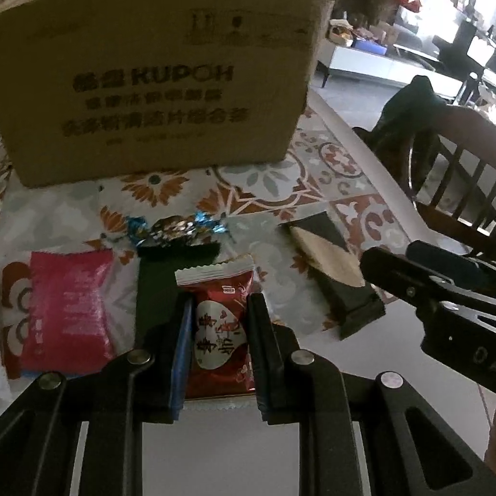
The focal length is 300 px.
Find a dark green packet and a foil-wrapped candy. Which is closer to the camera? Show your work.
Dark green packet: at (157, 289), depth ≈ 16.5 cm
Foil-wrapped candy: at (170, 231), depth ≈ 18.6 cm
Comparison: 16.5 < 18.6
Closer: dark green packet
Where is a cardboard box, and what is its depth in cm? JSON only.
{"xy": [173, 67], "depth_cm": 16.1}
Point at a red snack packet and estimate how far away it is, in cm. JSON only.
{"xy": [221, 370], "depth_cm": 10.3}
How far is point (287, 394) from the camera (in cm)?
6.9
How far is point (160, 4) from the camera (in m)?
0.125
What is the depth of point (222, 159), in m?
0.240
